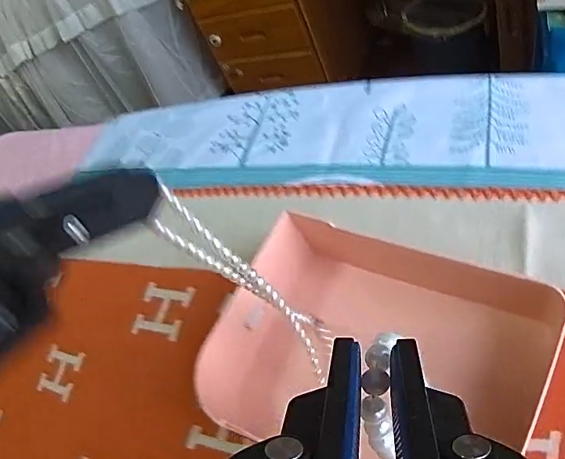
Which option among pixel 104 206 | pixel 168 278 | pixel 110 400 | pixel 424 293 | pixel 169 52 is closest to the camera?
pixel 104 206

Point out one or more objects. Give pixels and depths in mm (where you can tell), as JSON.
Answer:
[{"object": "pink tray", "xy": [515, 319], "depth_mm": 247}, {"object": "silver chain", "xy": [225, 261]}, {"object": "pearl strand", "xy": [375, 417]}]

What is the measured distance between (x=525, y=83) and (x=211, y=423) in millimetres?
358

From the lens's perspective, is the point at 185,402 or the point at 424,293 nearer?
the point at 424,293

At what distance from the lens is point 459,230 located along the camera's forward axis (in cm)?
30.0

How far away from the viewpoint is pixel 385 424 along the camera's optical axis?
11.3 cm

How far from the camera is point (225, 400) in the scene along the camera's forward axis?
0.270 metres

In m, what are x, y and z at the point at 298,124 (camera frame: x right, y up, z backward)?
(0.013, 0.095, -0.427)

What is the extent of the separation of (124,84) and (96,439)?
1.353 meters

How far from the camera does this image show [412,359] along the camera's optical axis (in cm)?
10.6

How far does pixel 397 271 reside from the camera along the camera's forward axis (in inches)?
11.11

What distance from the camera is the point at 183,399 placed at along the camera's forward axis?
307 millimetres

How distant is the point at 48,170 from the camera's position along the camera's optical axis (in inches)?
32.70

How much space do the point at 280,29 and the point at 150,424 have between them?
3.814ft

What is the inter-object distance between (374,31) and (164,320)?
3.974 ft

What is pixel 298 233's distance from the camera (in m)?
0.311

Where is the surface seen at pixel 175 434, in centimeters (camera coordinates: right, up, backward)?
(-7.5, -13.4, -29.4)

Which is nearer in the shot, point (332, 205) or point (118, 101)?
point (332, 205)
